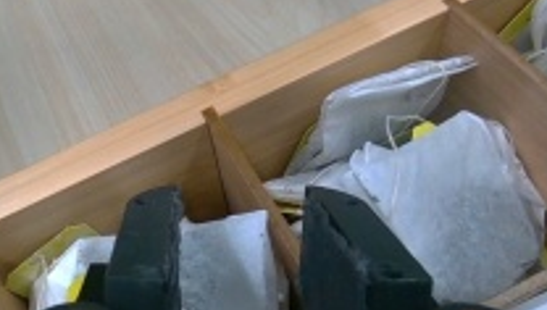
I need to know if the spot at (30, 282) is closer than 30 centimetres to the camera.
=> yes
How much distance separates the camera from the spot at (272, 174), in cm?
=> 17.0
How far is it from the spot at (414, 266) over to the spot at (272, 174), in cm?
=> 9.7
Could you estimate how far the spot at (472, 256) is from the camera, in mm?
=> 125
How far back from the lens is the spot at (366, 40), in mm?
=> 152
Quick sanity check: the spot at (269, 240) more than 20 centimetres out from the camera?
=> no
